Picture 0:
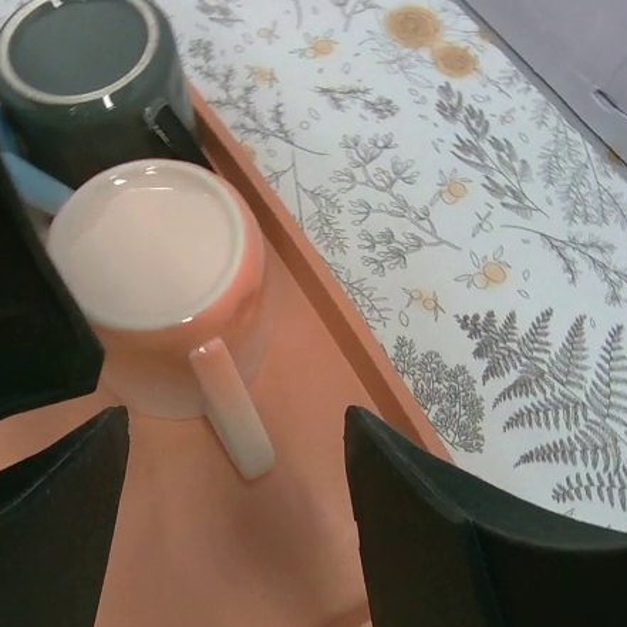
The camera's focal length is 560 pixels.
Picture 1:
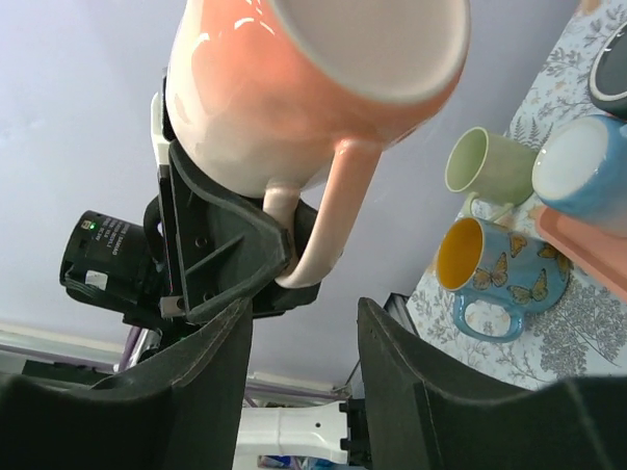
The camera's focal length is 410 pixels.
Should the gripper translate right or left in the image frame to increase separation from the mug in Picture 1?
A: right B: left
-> B
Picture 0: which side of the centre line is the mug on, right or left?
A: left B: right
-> A
